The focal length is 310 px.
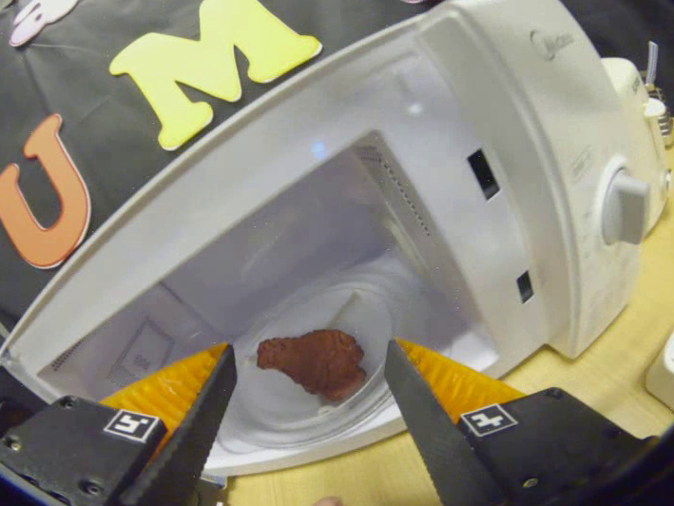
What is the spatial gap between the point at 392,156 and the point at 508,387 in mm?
121

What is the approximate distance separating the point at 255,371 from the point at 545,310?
0.289 m

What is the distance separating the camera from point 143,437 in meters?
0.057

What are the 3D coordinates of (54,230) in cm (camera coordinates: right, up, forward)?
(-60.4, 3.8, 45.4)

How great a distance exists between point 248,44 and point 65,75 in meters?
0.429

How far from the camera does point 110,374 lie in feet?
0.720

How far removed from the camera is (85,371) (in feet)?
0.614

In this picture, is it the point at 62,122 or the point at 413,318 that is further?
the point at 62,122

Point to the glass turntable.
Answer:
[294, 411]

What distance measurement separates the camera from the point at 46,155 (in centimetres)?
39.4

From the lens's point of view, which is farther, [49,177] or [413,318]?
[49,177]

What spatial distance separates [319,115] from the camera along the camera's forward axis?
115 millimetres

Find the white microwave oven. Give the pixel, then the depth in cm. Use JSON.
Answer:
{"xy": [503, 192], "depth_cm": 13.0}

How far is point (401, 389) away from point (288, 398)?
0.174 meters

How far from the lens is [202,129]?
482 mm

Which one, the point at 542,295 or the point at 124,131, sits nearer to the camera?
the point at 542,295

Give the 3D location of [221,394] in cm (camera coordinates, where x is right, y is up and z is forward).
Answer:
(-4.8, -7.2, 11.6)

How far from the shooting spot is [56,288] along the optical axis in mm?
129

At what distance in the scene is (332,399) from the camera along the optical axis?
9.22 inches
